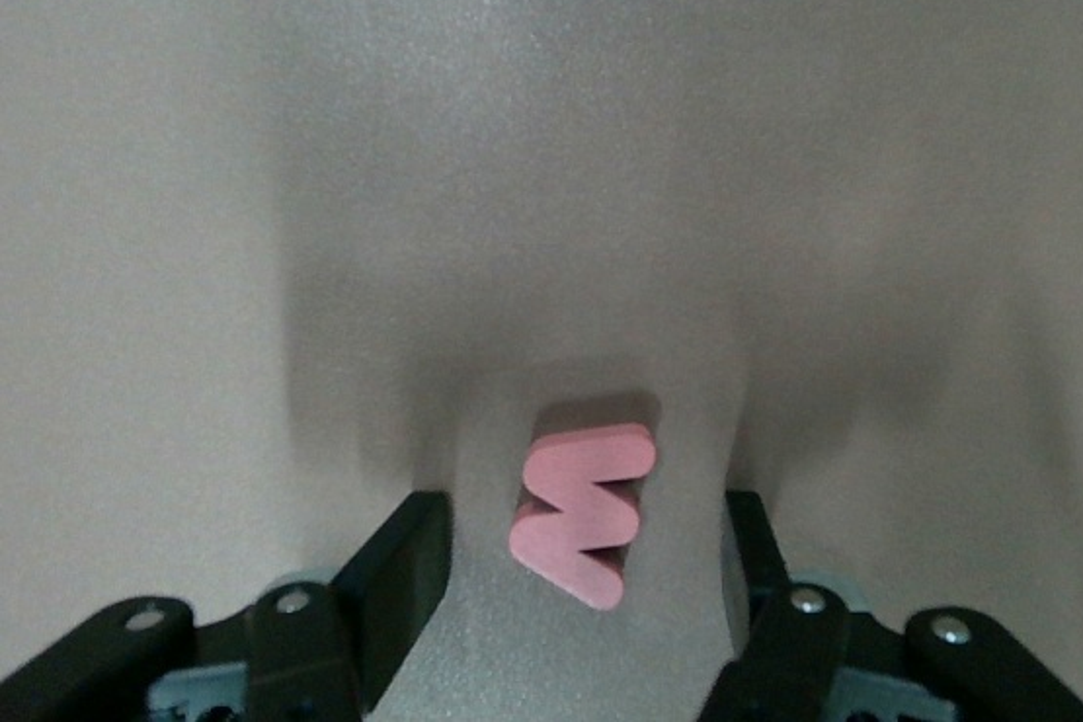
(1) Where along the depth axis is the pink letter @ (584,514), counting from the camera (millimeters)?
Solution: 144
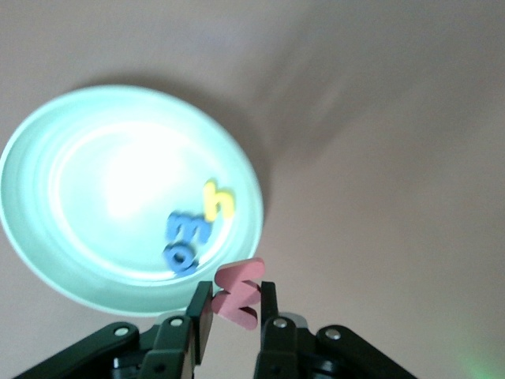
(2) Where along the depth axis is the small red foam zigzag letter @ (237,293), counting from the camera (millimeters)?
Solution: 149
